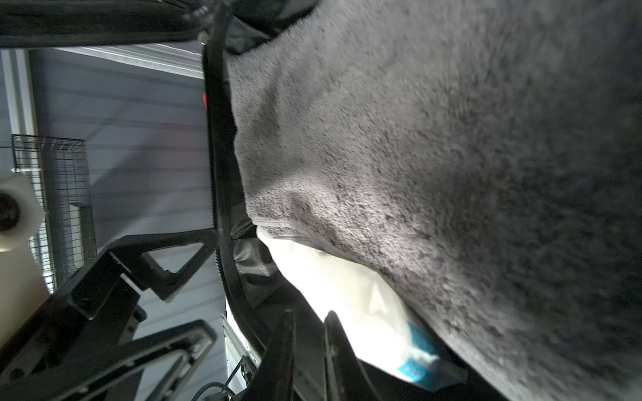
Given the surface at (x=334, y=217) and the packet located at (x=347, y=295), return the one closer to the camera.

packet located at (x=347, y=295)

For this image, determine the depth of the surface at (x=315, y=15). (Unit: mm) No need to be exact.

175

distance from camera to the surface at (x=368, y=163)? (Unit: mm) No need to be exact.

146

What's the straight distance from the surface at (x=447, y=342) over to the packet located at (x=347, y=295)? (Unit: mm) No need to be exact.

57

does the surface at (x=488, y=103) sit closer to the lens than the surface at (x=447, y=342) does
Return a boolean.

true

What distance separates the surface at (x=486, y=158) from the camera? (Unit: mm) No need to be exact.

84

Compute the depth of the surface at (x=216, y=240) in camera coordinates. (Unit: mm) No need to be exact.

200

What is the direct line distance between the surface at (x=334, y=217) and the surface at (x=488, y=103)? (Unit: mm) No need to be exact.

120

